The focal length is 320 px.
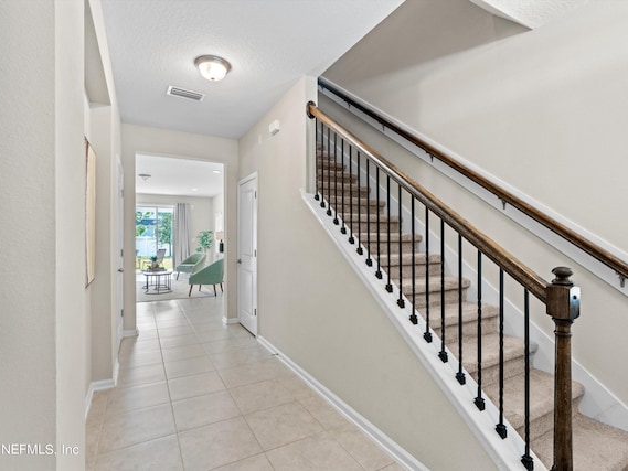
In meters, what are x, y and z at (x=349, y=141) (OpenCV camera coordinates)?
(0.26, -0.70, 2.44)

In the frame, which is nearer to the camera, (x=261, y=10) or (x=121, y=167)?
(x=261, y=10)

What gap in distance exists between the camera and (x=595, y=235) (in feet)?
6.35

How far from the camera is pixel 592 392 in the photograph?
6.37ft

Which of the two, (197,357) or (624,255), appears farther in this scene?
(197,357)

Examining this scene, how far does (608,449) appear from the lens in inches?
64.7

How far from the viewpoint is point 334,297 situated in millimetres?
2473

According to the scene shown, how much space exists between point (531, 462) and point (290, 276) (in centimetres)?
219

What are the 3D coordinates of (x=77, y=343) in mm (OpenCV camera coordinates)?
(-932, 427, 1268)

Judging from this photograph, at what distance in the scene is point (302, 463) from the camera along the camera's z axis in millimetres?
1839

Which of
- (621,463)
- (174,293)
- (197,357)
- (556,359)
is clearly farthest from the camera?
(174,293)

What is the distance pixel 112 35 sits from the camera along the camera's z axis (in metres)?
2.24

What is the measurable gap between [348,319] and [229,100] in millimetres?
2498

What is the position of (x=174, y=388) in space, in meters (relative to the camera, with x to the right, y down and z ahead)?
(-1.16, 1.27, 2.68)

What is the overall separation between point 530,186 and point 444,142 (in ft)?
2.74

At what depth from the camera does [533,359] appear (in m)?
2.21

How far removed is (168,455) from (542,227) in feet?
8.97

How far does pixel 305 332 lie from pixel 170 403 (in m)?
1.18

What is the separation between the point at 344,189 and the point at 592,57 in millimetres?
2055

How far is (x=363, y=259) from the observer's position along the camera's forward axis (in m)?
2.26

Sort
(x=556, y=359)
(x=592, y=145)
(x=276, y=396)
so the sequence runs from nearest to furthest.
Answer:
(x=556, y=359)
(x=592, y=145)
(x=276, y=396)

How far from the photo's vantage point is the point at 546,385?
1.93 m
